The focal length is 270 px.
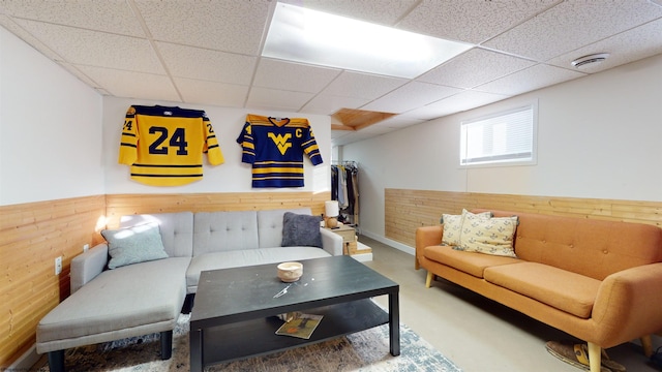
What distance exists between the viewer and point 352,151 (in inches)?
252

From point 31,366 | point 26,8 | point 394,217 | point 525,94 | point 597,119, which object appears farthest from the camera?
point 394,217

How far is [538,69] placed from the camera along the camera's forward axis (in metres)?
2.27

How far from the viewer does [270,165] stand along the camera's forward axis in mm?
3510

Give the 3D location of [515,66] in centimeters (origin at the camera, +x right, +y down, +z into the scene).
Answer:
(149, -96, 220)

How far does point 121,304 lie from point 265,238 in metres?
1.55

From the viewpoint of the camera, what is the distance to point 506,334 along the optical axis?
212 cm

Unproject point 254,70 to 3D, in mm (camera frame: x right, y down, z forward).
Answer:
(-630, -955, 2268)

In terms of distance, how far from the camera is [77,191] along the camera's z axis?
2.43m

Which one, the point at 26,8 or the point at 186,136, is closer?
the point at 26,8

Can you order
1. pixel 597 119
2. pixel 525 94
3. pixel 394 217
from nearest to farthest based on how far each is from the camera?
pixel 597 119, pixel 525 94, pixel 394 217

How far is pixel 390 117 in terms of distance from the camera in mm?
3922

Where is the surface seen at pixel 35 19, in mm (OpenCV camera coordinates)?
(-1644, -930, 1523)

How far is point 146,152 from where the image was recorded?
303cm

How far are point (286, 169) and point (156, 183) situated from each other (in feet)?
4.84

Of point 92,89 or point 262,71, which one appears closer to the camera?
point 262,71

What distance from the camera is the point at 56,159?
6.95 ft

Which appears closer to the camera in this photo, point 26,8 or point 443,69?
point 26,8

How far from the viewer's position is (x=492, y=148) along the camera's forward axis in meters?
3.29

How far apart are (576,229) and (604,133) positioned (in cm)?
84

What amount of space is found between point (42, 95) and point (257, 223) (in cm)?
202

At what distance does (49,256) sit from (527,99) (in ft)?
14.6

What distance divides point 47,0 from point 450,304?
353cm
